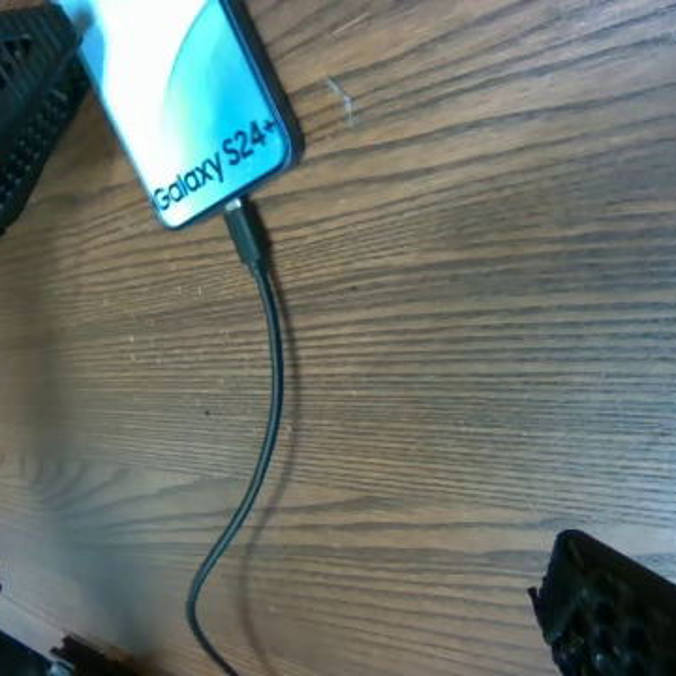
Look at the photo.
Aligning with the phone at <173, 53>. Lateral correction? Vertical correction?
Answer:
left by 37 millimetres, up by 73 millimetres
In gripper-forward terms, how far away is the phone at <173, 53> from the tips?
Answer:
156 millimetres
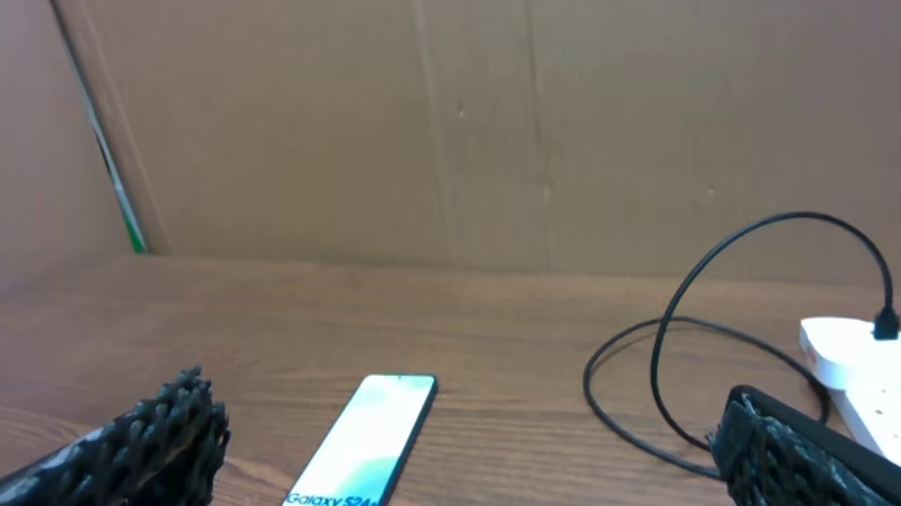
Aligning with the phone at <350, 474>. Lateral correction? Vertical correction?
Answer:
left by 97 millimetres, down by 252 millimetres
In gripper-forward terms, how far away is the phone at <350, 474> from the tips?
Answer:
189 millimetres
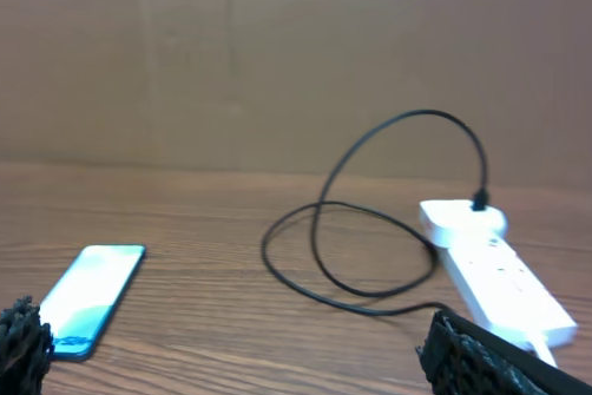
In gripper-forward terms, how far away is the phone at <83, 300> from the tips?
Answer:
216 millimetres
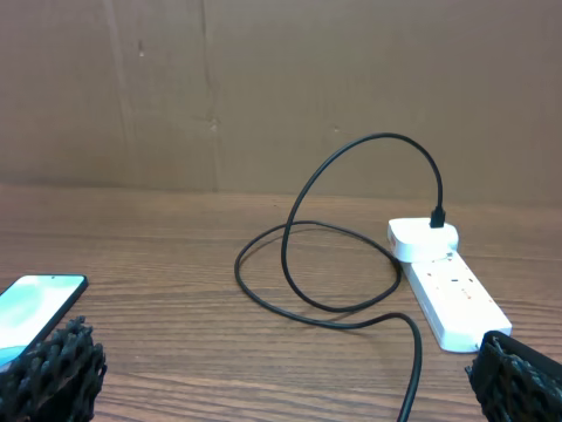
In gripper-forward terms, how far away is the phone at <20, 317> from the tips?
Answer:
207 millimetres
